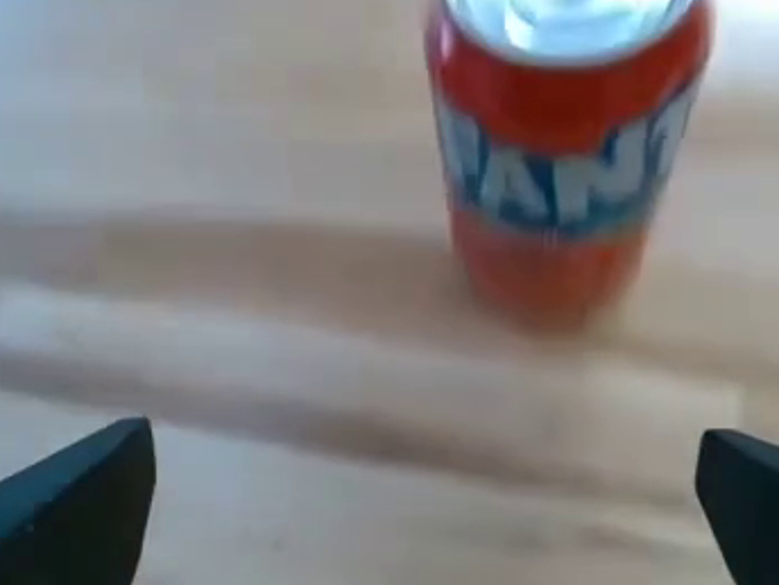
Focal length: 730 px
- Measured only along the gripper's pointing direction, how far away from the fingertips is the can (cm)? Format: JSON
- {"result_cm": 6.0}
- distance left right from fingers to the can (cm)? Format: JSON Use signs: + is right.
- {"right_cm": 3.0}
